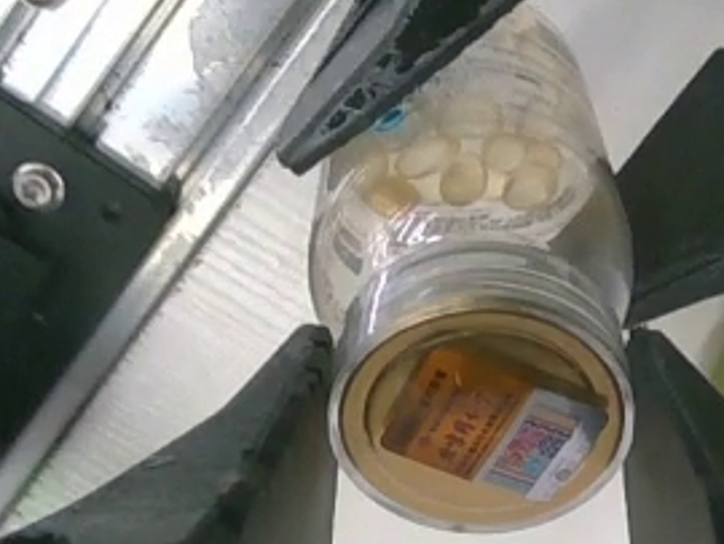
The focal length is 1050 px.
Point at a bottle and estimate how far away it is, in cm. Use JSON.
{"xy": [473, 234], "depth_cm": 14.1}
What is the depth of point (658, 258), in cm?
16.9
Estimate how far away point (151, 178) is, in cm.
30.1
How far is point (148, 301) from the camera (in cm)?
30.6
